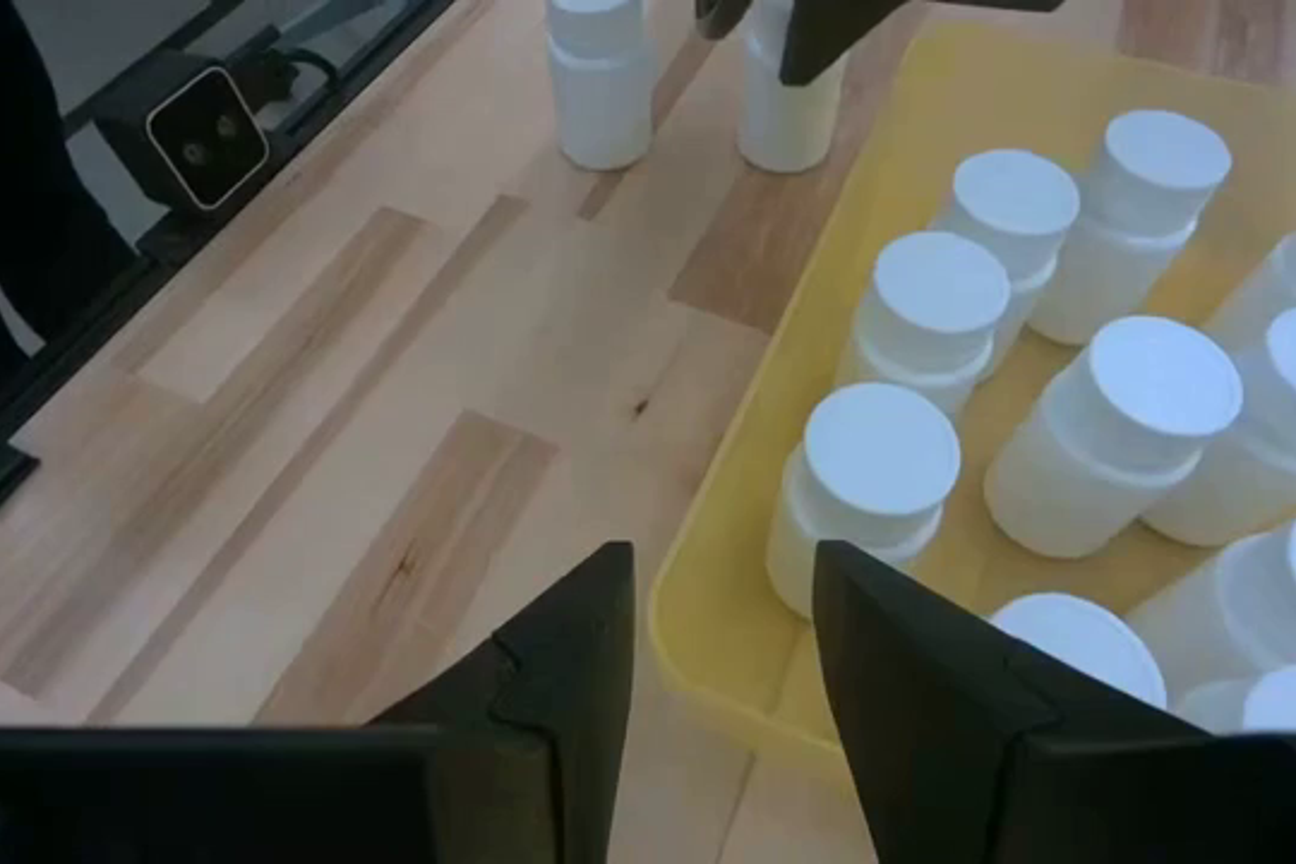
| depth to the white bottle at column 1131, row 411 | 18.2 cm. |
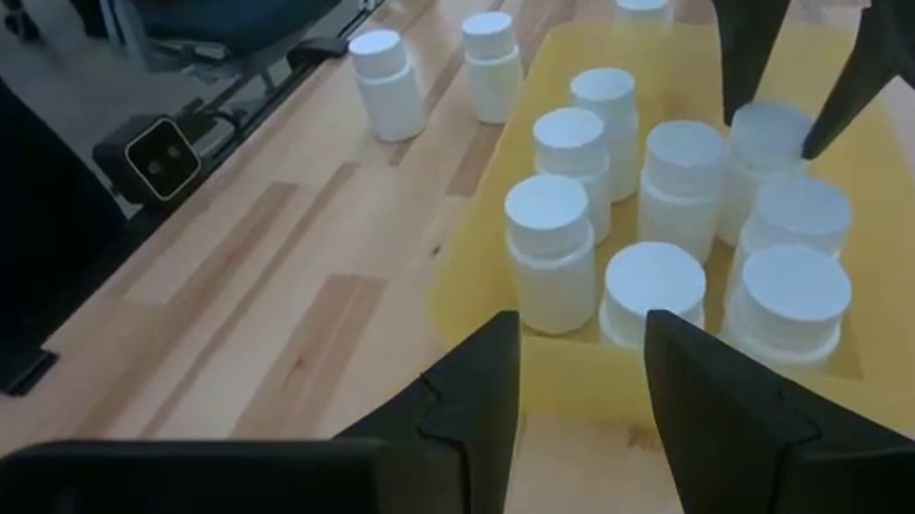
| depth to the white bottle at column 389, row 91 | 37.6 cm. |
